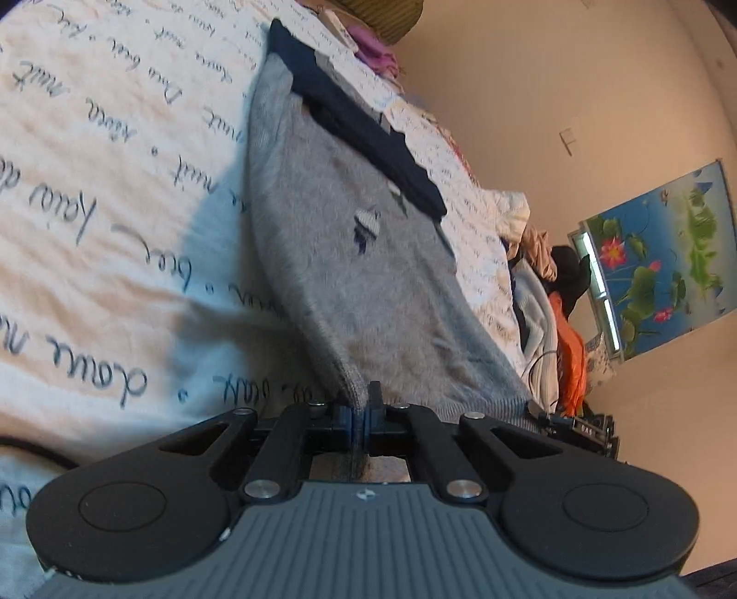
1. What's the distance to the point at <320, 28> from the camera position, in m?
0.51
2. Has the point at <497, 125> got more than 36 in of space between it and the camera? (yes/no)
yes
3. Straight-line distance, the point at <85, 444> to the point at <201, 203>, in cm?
14
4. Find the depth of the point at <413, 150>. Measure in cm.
67
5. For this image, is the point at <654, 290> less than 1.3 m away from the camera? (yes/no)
no
